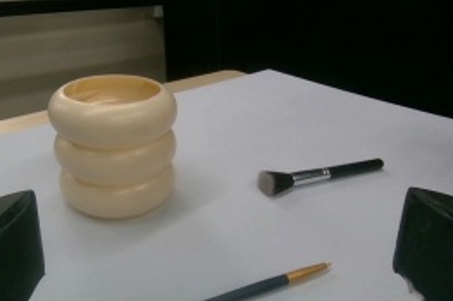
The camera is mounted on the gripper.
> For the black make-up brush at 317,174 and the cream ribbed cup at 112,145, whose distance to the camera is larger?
The black make-up brush.
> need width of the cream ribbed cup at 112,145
Roughly 96 mm.
